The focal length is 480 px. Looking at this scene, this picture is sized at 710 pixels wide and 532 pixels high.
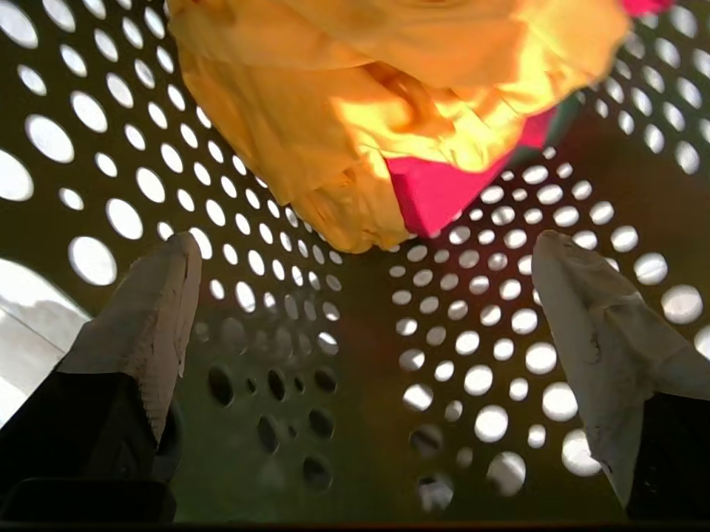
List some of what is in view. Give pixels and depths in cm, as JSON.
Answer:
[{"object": "clothes", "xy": [386, 111], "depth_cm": 24.4}]

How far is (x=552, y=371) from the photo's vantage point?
0.271 metres

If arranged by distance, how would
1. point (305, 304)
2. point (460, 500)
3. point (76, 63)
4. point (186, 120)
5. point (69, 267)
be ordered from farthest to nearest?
point (305, 304), point (186, 120), point (460, 500), point (76, 63), point (69, 267)

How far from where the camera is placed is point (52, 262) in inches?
6.91

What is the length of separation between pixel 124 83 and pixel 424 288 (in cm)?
23.9

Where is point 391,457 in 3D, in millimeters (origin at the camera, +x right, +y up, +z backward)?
(21, -111, -277)

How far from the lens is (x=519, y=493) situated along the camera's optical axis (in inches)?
9.49

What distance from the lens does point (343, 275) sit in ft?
1.289

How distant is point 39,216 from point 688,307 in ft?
0.981

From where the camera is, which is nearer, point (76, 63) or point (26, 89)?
point (26, 89)

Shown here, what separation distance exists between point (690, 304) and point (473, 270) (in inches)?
5.23

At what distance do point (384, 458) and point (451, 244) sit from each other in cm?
17.1

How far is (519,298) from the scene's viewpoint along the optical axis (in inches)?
12.30

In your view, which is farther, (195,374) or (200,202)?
(200,202)

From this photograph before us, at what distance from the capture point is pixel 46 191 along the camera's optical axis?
18.4 cm

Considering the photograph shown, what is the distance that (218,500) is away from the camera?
20.2 centimetres

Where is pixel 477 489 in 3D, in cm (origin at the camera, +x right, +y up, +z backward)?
(6.4, -11.7, -25.2)

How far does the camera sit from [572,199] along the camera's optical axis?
0.333 m
